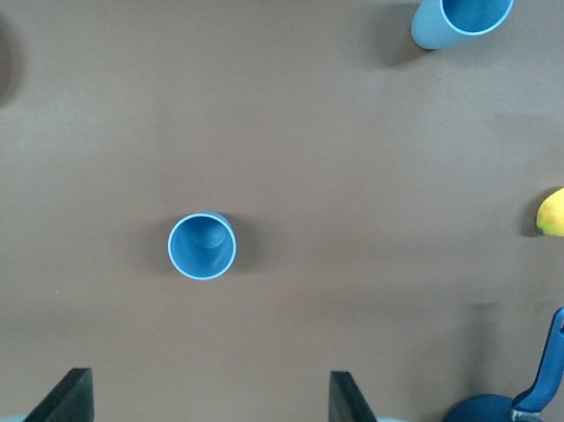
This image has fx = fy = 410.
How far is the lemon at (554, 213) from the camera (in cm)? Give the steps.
True size ≈ 5.7 cm
Edge pixels: (554, 193), (554, 236)
Size in the image = 236 - 193 = 43 px
Depth = focal length * true size / size in the image = 410 * 5.7 / 43 = 54.3 cm
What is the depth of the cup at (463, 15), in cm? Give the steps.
True size ≈ 10.3 cm
Edge pixels: (414, 15), (507, 15)
Size in the image = 507 - 414 = 93 px
Depth = focal length * true size / size in the image = 410 * 10.3 / 93 = 45.4 cm
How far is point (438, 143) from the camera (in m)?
0.548
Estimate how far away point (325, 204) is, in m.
0.563
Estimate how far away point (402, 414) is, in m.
0.626
